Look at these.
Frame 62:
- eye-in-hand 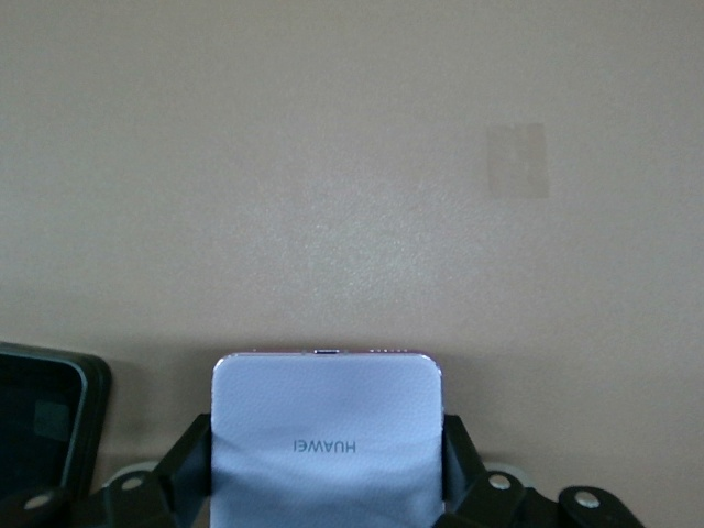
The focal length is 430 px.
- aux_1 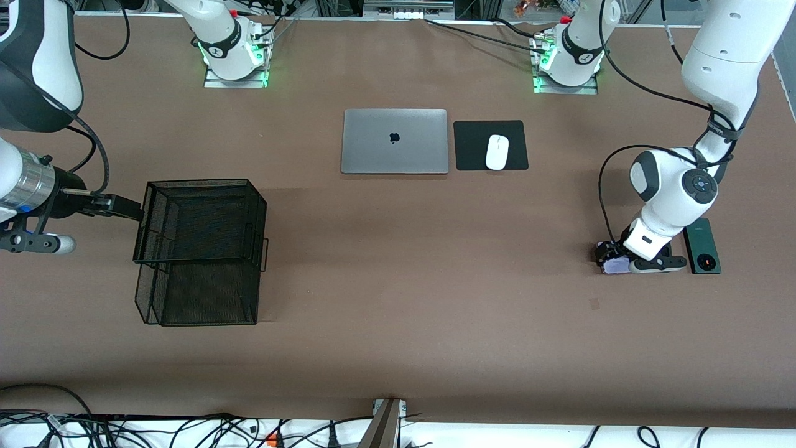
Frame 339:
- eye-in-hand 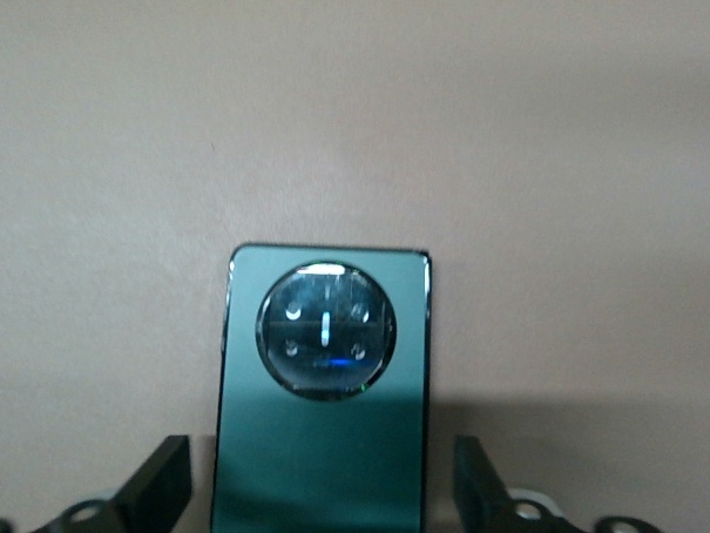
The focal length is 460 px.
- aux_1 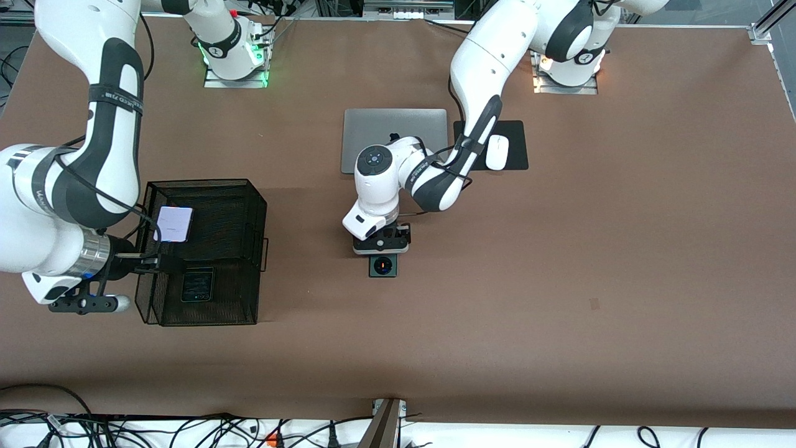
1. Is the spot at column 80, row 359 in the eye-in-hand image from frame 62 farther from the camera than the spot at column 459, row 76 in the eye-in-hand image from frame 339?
No
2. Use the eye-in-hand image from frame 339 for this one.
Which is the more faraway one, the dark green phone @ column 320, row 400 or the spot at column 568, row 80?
The spot at column 568, row 80
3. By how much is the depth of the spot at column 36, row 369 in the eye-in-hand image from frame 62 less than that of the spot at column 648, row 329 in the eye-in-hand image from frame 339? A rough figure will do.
3 centimeters
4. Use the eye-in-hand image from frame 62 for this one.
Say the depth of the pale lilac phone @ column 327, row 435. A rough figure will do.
13 centimeters
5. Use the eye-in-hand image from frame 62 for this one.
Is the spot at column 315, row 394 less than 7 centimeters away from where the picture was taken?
No
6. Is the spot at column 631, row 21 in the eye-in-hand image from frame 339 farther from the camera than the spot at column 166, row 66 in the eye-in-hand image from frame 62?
Yes
